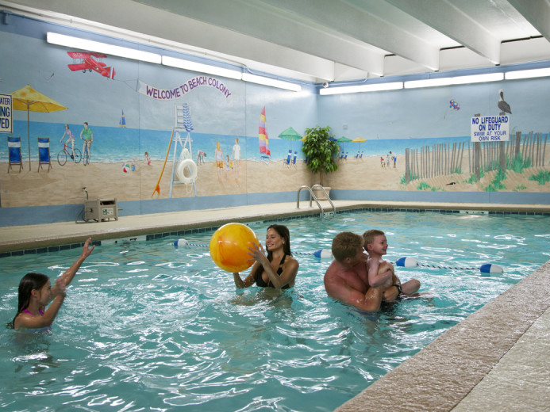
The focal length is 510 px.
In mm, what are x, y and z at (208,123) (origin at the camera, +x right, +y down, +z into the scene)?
(-1687, -2103, 12991)

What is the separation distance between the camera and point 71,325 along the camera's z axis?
4077mm

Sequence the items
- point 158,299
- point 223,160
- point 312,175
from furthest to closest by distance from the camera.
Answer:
point 312,175, point 223,160, point 158,299

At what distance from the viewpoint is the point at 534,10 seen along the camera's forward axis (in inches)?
351

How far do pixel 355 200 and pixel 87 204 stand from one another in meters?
8.60

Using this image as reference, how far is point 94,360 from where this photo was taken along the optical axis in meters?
3.39

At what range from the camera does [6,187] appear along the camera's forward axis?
9220mm

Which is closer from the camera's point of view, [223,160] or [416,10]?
[416,10]

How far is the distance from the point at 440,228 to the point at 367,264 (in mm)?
6596

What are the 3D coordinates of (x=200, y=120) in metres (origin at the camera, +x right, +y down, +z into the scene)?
(-1.86, -2.13, 12.78)

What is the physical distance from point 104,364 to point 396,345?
6.43ft

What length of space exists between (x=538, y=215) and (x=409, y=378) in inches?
448

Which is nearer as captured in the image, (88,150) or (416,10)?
(416,10)

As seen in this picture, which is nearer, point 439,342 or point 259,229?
point 439,342

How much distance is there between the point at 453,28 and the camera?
32.6 feet

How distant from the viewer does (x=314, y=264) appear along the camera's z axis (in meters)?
6.67

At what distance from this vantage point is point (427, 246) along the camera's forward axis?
7.94 metres

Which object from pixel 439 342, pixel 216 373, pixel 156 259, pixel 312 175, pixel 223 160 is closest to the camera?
pixel 439 342

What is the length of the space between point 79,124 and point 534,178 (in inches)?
447

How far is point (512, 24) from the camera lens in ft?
36.5

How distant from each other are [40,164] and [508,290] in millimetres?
8618

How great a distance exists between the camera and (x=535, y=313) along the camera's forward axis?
2989 millimetres

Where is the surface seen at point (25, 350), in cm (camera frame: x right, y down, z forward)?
(-167, 97, 348)
